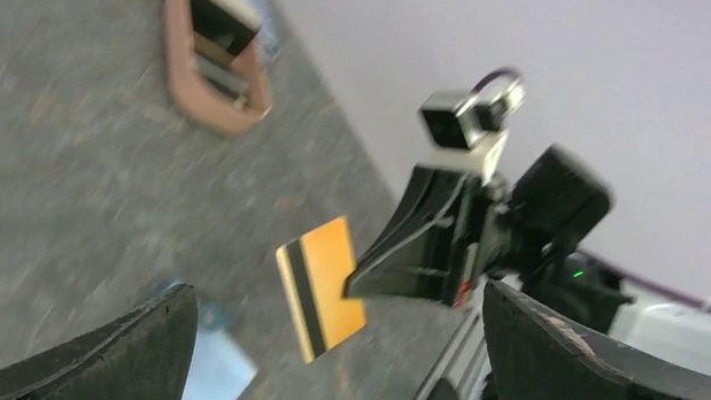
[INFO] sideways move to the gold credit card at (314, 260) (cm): left: 1.6
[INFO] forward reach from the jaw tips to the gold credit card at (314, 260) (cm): 10.5
